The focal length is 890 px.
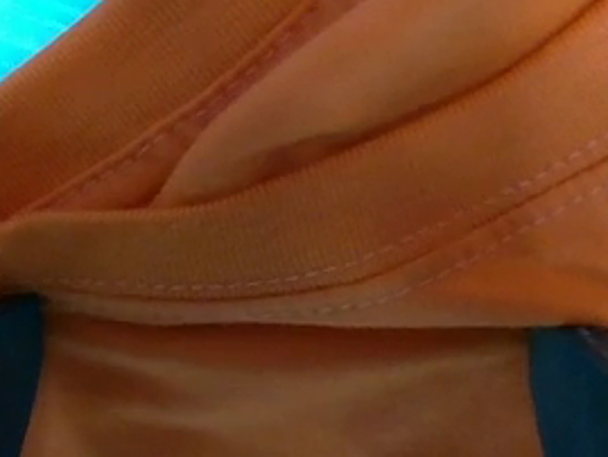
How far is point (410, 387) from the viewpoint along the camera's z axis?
0.14m

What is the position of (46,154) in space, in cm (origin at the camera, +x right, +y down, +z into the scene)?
(-3.6, -1.0, 12.6)

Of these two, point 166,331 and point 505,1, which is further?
point 166,331

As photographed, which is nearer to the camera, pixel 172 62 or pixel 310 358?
pixel 172 62

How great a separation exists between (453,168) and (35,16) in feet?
0.20

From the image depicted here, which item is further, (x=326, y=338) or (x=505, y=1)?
(x=326, y=338)

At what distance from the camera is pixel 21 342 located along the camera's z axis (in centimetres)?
14.2

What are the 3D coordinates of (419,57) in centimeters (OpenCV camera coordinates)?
(1.5, -2.3, 11.7)

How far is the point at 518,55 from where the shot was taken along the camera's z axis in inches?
4.71

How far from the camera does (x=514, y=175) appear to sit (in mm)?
125

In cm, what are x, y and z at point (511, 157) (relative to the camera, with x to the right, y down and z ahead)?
(2.9, -1.0, 12.4)

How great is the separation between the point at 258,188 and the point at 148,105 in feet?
0.06

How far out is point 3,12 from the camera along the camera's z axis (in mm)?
122

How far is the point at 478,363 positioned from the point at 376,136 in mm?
44

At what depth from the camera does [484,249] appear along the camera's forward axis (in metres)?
0.13

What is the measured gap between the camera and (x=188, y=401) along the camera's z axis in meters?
0.15

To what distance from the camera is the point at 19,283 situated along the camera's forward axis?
0.13m

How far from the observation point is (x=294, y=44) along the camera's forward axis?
11.8 centimetres

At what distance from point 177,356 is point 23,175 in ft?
0.12

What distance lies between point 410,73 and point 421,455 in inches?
2.71
